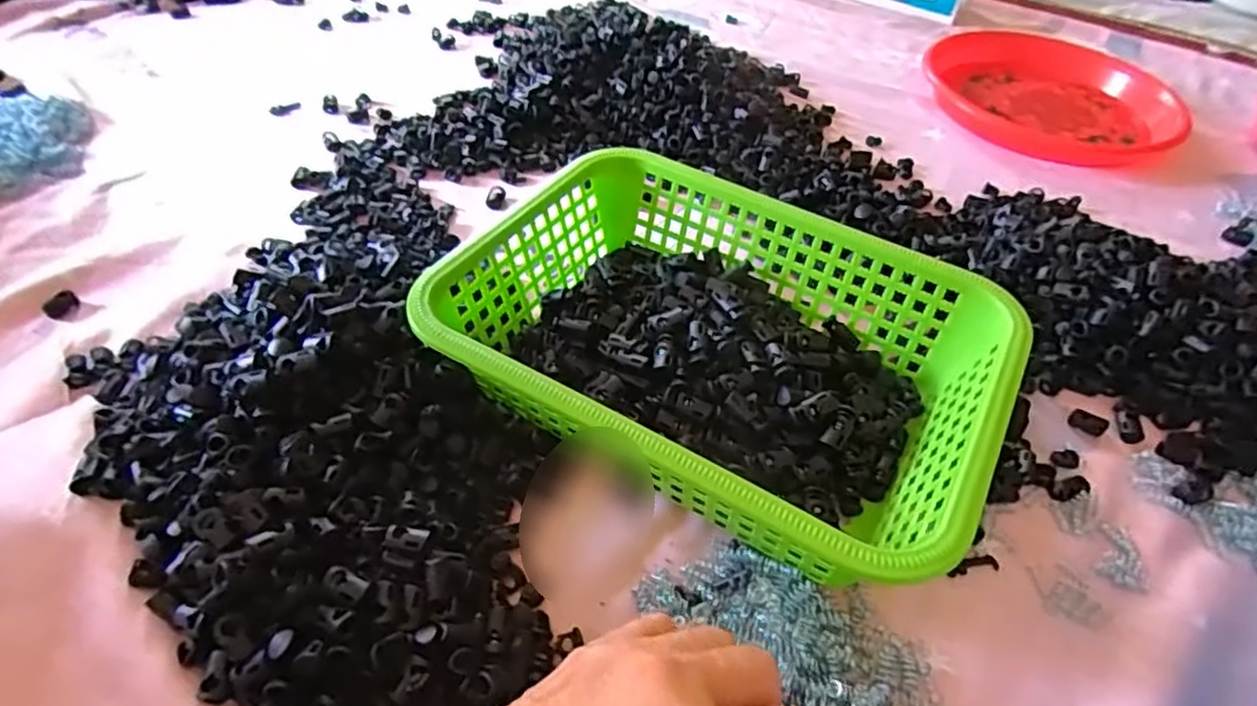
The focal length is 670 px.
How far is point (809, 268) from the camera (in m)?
0.36
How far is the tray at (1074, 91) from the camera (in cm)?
72.5
